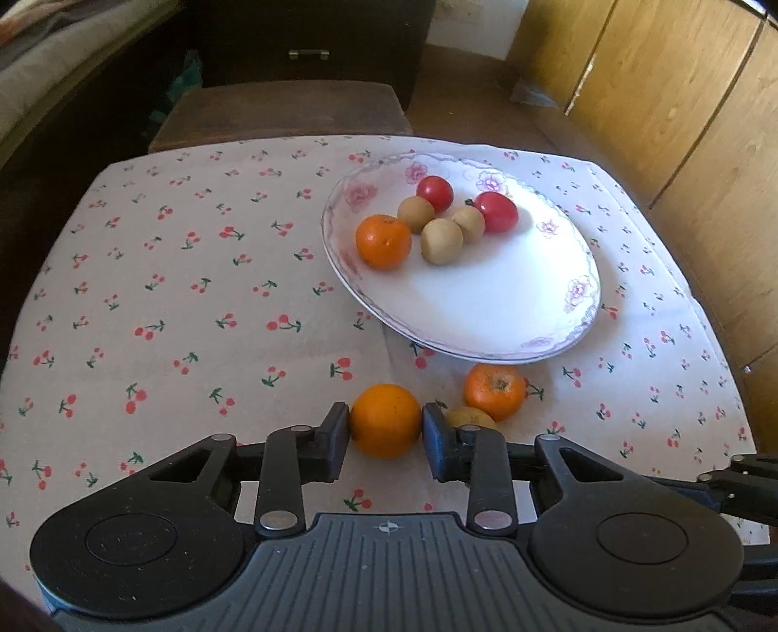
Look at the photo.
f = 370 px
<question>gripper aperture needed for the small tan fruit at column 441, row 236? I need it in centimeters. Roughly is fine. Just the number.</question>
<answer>3</answer>
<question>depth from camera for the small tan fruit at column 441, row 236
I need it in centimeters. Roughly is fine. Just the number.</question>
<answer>22</answer>
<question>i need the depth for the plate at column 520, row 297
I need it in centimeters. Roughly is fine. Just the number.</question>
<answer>23</answer>
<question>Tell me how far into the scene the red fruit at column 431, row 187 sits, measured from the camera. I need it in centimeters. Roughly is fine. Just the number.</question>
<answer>25</answer>
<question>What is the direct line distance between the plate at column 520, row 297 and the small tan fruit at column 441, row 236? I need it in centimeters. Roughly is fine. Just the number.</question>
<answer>7</answer>
